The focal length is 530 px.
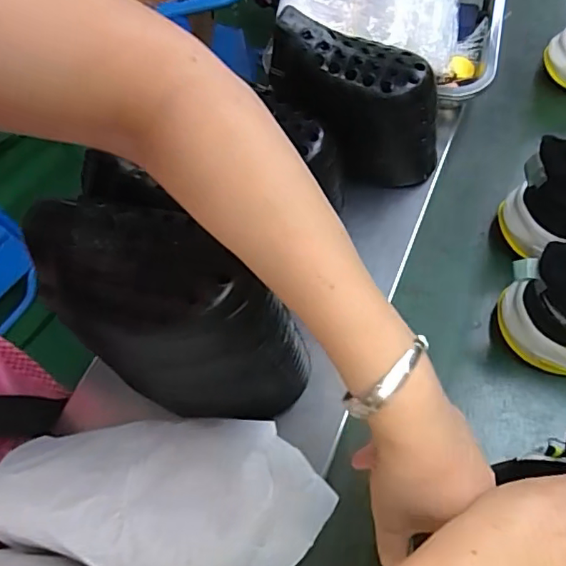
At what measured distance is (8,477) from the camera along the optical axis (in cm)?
39.7

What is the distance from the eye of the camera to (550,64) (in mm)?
559

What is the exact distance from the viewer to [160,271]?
1.103ft

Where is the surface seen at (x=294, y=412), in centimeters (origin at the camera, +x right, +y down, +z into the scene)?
(1.3, 10.6, 46.5)

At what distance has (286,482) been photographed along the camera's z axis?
383 mm

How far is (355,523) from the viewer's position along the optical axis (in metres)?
0.439

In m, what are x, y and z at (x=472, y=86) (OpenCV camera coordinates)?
(0.196, -0.203, 0.502)

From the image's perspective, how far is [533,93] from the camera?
22.62 inches

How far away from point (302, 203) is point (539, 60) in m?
0.499

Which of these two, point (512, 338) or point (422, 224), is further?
point (422, 224)

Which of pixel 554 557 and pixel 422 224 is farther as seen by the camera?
pixel 422 224

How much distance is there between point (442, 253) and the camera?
52.2cm

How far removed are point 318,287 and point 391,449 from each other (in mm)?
95

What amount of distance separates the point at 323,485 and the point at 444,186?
0.312 m

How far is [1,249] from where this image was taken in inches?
50.18

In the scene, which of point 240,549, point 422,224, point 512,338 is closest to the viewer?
point 240,549

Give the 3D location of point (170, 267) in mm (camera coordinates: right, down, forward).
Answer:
(-67, -12, 335)

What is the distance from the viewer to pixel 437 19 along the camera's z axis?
1.639 feet

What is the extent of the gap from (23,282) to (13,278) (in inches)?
0.82

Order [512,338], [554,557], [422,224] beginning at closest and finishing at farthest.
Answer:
[554,557] → [512,338] → [422,224]

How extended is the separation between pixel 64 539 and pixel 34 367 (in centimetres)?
20.0

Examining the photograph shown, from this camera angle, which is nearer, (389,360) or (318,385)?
(389,360)

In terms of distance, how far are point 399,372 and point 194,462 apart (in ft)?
0.616
